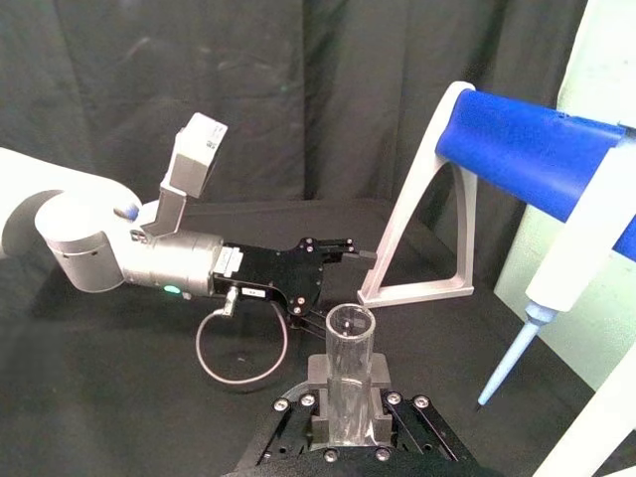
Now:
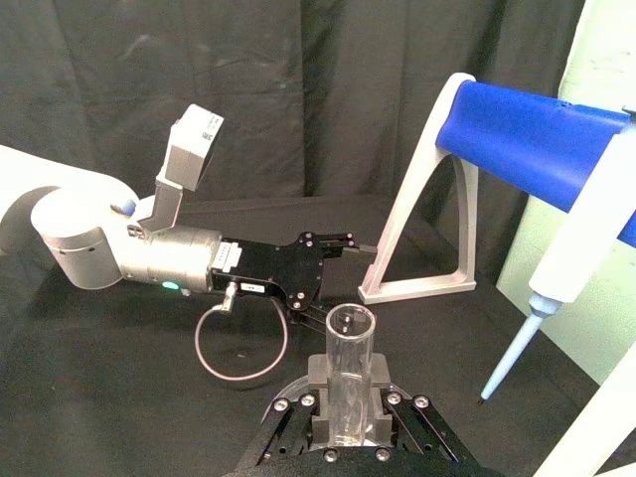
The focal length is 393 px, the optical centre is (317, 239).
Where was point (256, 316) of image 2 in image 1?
[257, 320]
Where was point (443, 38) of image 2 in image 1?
[444, 44]
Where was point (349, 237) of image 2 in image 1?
[349, 242]
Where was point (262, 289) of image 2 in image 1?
[263, 294]
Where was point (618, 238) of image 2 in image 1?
[613, 248]
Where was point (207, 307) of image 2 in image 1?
[208, 311]
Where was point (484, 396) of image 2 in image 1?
[483, 398]
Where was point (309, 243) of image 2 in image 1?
[309, 249]
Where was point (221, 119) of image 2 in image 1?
[224, 128]
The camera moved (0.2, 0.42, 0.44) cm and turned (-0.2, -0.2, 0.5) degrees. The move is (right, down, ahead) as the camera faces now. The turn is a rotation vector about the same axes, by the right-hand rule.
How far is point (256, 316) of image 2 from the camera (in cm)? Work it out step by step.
Match in image 1: (257, 320)
Lens distortion: small
Without the rotation = (257, 320) rotated by (0.2, 0.2, -0.5) degrees = (259, 319)
Shift in x = 259 − 256 = 3 px, too small to triangulate
Estimated depth ≈ 46.7 cm
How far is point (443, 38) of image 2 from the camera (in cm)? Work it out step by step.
Match in image 1: (444, 44)
Lens distortion: small
Without the rotation = (444, 44) rotated by (0.2, 0.2, -0.5) degrees = (444, 41)
Shift in y = 41 − 38 = 3 px, too small to triangulate
Estimated depth ≈ 69.3 cm
